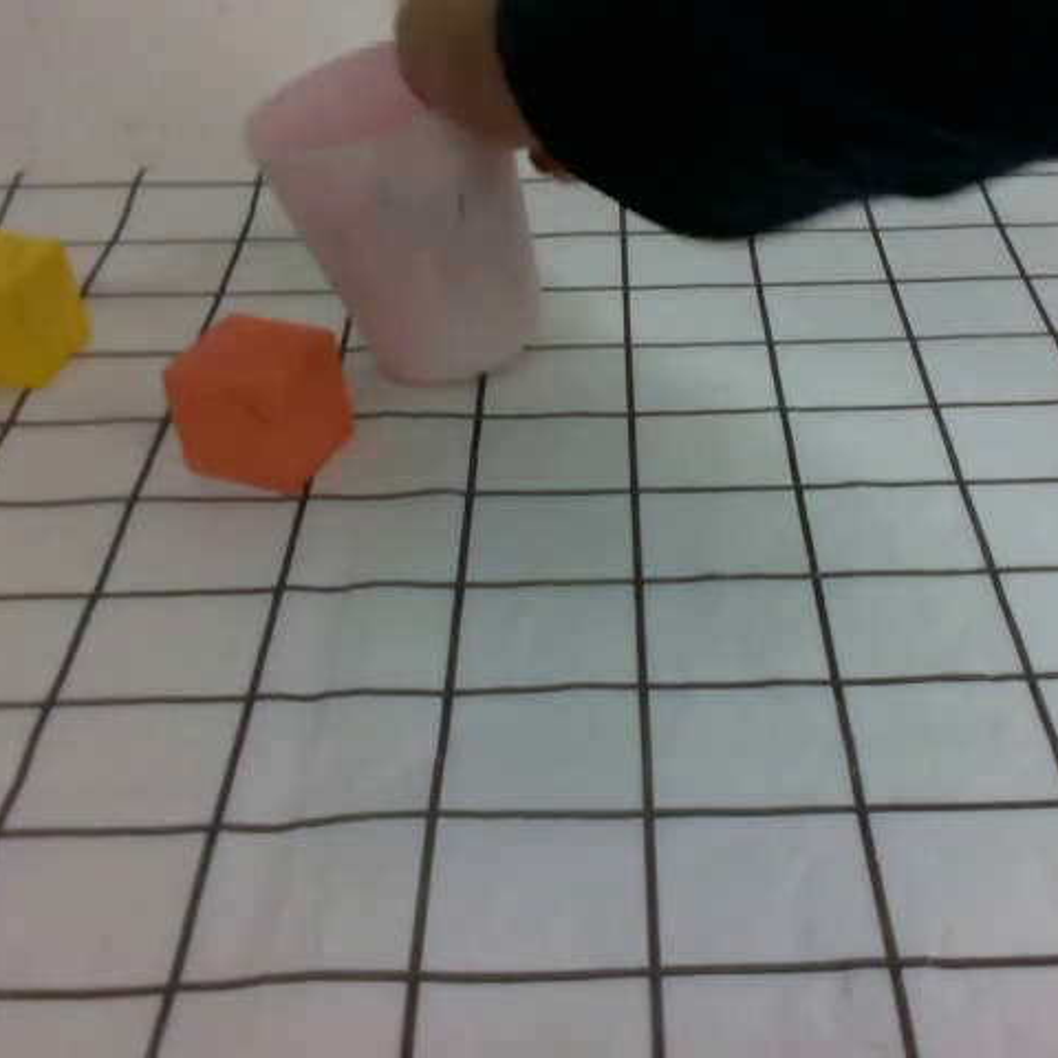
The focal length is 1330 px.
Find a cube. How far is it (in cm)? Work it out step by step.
Pixel: (258, 406)
Opposite edges: (166, 387), (350, 419)
Size in pixels = sqrt((350 - 166)^2 + (419 - 387)^2) = 187 px
True size ≈ 4.5 cm
Distance = focal length * true size / size in pixels = 1330 * 4.5 / 187 = 32.0 cm
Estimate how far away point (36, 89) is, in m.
0.464
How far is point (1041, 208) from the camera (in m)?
0.437
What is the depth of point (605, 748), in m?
0.275
